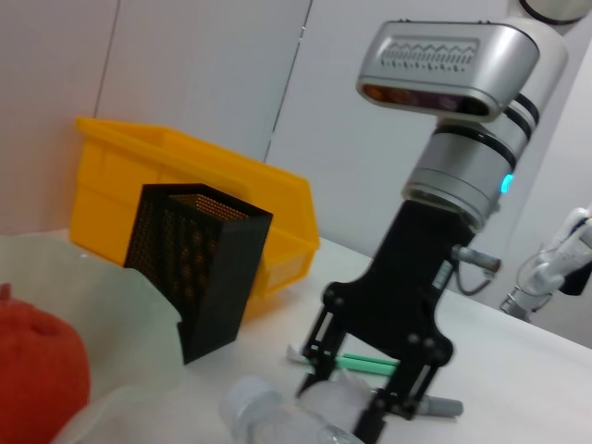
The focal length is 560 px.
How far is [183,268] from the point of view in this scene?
1.264 feet

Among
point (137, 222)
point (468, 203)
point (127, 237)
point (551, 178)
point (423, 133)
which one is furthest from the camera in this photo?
point (551, 178)

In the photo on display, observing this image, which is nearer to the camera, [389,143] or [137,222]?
[137,222]

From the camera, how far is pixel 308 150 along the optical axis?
92.0 centimetres

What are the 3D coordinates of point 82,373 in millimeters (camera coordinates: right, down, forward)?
(-100, 72, 275)

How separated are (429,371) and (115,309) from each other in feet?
0.65

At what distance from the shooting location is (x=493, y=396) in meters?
0.51

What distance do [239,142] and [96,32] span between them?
1.126ft

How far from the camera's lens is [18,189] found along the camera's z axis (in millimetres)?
504

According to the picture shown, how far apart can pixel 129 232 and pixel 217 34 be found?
0.30 m

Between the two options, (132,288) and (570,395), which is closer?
(132,288)

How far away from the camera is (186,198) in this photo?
1.453 feet

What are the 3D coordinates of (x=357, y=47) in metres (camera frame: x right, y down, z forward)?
(0.104, -0.273, 0.871)

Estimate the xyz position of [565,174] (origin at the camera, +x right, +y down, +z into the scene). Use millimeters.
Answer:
(1127, -207, 2330)

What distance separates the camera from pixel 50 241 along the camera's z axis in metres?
0.38

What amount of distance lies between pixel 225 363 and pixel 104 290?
4.10 inches

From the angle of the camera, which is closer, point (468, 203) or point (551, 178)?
point (468, 203)

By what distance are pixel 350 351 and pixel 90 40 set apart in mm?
367

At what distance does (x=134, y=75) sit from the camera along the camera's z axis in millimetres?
586

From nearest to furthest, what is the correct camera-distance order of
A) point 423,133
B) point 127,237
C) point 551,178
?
point 127,237, point 423,133, point 551,178

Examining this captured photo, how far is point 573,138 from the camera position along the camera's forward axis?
230.4cm

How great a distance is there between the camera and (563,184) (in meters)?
2.33

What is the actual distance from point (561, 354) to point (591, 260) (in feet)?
4.18
